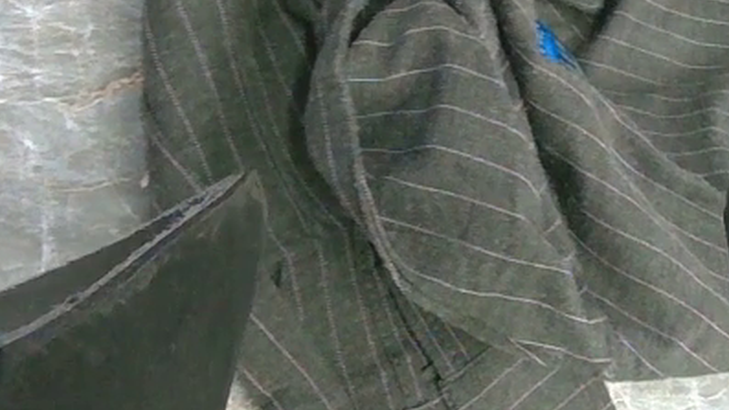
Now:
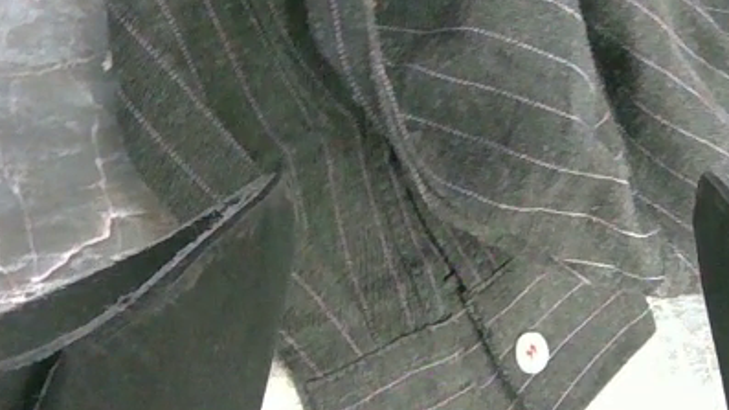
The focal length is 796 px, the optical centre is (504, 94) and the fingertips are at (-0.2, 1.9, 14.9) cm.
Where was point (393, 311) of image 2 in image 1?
[377, 395]
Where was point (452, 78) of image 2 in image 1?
[420, 186]
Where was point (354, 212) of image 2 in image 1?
[344, 308]
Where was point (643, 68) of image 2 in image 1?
[586, 180]
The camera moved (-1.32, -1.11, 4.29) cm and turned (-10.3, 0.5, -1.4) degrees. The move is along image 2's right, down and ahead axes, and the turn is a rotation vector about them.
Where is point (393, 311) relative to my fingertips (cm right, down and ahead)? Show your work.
Same point in image 1: (377, 395)
Lens distortion: small
Corrected for the turn = (377, 395) rotated by (10.3, -0.5, 1.4) degrees = (371, 238)
Disparity in y = 238 − 311 = -73 px
Pixels from centre = 238 − 94 = 144 px
Depth = (focal length × move down − pixels from centre × move ahead) / disparity = (796 × (-1.11) − 144 × 4.29) / (-73) = (-883.56 − 617.76) / (-73) = -1501.32 / (-73) = 20.6 cm
Right of the camera = (x − centre x) × depth / focal length = (393 − 504) × 20.6 / 796 = -2.9 cm
Down from the camera = (y − centre y) × depth / focal length = (311 − 94) × 20.6 / 796 = 5.6 cm
From the fingertips = (right, down, depth) − fingertips = (-2.9, 5.6, 20.6) − (-0.2, 1.9, 14.9) = (-2.7, 3.7, 5.7) cm
If I closed now, would that point be between the fingertips? no
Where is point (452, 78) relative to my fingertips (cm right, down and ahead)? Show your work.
Same point in image 1: (420, 186)
Lens distortion: small
Corrected for the turn = (420, 186) rotated by (10.3, -0.5, 1.4) degrees = (413, 40)
Disparity in x = 413 − 452 = -39 px
Pixels from centre = 413 − 504 = -91 px
Depth = (focal length × move right − pixels from centre × move ahead) / disparity = (796 × (-1.32) − (-91) × 4.29) / (-39) = (-1050.72 − (-390.39)) / (-39) = -660.33 / (-39) = 16.9 cm
Right of the camera = (x − centre x) × depth / focal length = (452 − 504) × 16.9 / 796 = -1.1 cm
Down from the camera = (y − centre y) × depth / focal length = (78 − 94) × 16.9 / 796 = -0.3 cm
From the fingertips = (right, down, depth) − fingertips = (-1.1, -0.3, 16.9) − (-0.2, 1.9, 14.9) = (-0.9, -2.2, 2.0) cm
If I closed now, would that point be between the fingertips? no
